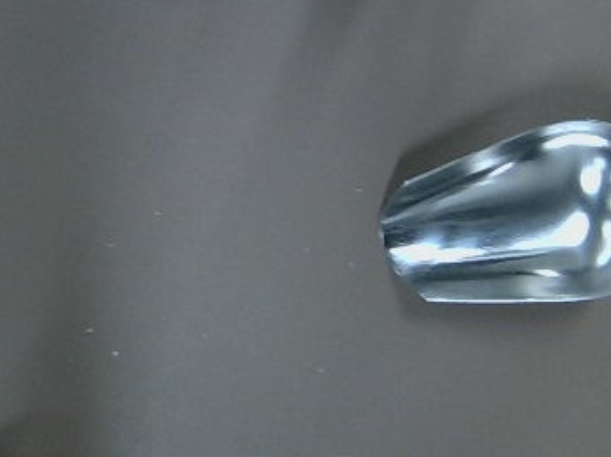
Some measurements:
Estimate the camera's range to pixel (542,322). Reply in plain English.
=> Its depth is about 507 mm.
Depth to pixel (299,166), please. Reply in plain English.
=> That's 470 mm.
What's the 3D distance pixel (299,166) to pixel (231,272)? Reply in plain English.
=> About 71 mm.
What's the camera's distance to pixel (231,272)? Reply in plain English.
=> Roughly 471 mm from the viewpoint.
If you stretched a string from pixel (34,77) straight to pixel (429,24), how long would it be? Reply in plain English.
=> My estimate is 224 mm.
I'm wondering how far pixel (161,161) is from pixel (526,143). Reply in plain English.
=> ~198 mm
